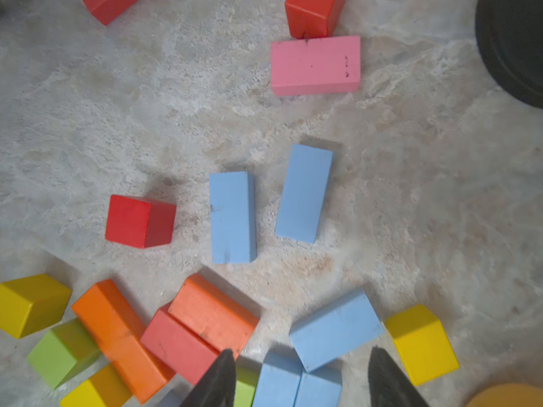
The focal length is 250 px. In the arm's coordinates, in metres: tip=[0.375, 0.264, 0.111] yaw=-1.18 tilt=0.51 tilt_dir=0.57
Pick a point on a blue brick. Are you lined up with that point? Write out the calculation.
Blue brick: at (336, 328)
Going straight down, the gripper lands at: (317, 291)
Error right in the image ~ 0.014 m
Error up in the image ~ -0.020 m
Image right, in the arm's axes = (cos(yaw), sin(yaw)) = (cos(-1.18), sin(-1.18)) = (0.381, -0.925)
Image up, in the arm's axes = (-sin(yaw), cos(yaw)) = (0.925, 0.381)
Move = error right * image right + error up * image up = 0.014 * (0.381, -0.925) + (-0.020) * (0.925, 0.381) = (-0.013, -0.021) m
Target = tip + move = (0.375, 0.264) + (-0.013, -0.021) = (0.362, 0.243) m
Length of the move = sqrt((-0.013)**2 + (-0.021)**2) = 0.025 m
Lined up (within 0.02 m)? 0.025 >= 0.02, so no
